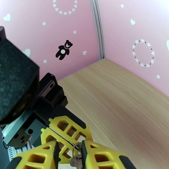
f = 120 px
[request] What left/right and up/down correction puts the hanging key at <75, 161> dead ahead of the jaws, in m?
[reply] right by 0.004 meters, then down by 0.031 meters
